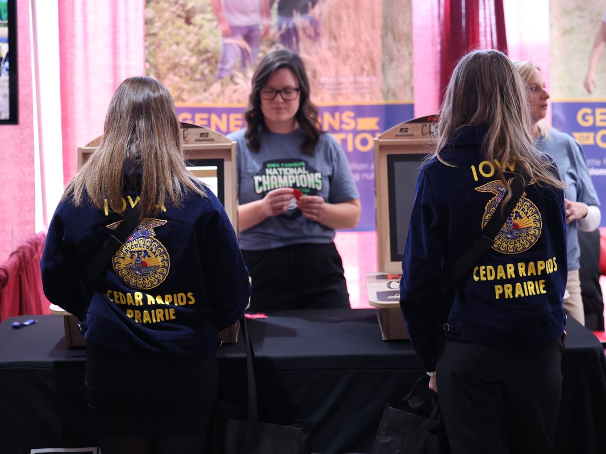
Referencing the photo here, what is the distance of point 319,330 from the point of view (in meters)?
2.24

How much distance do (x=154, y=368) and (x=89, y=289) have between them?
262 millimetres

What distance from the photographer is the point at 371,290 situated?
7.02ft

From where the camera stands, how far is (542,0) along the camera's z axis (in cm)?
380

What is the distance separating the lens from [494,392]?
62.7 inches

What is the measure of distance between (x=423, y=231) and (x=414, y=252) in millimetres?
58

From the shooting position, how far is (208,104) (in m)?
3.89

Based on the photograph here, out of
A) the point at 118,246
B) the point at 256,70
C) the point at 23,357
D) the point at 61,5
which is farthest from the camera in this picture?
the point at 61,5

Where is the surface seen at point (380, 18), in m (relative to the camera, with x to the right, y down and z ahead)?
(0.45, -1.22, 3.85)

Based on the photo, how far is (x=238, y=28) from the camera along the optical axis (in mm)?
3838

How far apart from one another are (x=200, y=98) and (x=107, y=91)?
1.73 feet

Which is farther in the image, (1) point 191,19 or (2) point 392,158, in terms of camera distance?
(1) point 191,19

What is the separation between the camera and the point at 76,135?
12.5ft

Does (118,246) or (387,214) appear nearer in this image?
(118,246)

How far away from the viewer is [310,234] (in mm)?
2732

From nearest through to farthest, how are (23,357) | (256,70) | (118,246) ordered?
1. (118,246)
2. (23,357)
3. (256,70)

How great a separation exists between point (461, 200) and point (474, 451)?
0.61 meters

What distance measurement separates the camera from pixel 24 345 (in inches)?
83.1

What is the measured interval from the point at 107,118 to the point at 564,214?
1.18 metres

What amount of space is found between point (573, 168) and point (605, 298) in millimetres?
1537

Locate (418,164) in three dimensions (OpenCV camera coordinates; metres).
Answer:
(0.40, -0.22, 2.31)

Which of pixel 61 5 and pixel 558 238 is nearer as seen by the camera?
pixel 558 238

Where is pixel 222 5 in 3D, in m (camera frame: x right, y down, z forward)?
(-0.46, -1.29, 3.83)
